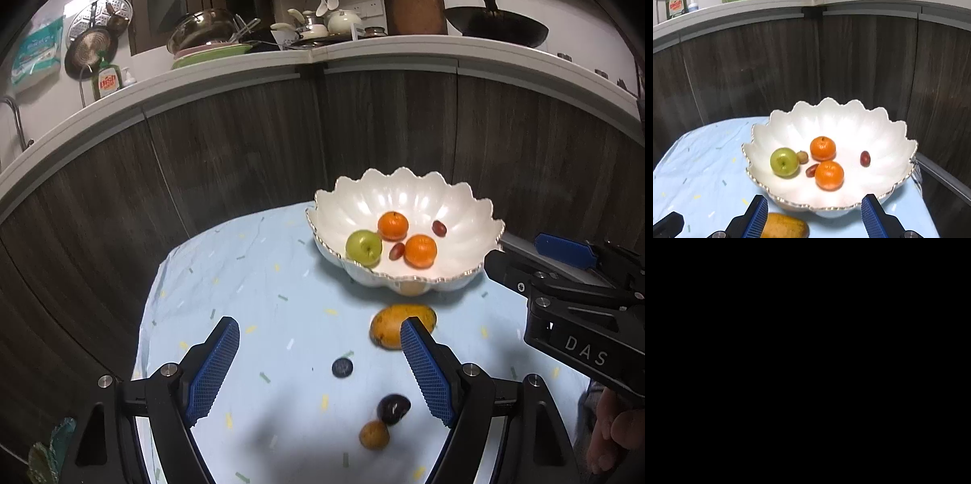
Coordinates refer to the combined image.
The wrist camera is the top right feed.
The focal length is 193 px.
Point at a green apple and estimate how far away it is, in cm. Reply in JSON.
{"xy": [784, 162], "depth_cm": 30.6}
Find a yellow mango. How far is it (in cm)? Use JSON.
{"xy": [787, 231], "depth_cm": 22.2}
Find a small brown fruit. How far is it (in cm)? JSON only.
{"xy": [802, 156], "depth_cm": 34.1}
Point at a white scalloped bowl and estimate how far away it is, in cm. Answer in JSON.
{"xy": [886, 132], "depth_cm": 35.4}
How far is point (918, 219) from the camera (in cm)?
23.8
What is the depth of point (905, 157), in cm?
28.5
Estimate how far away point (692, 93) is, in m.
0.478
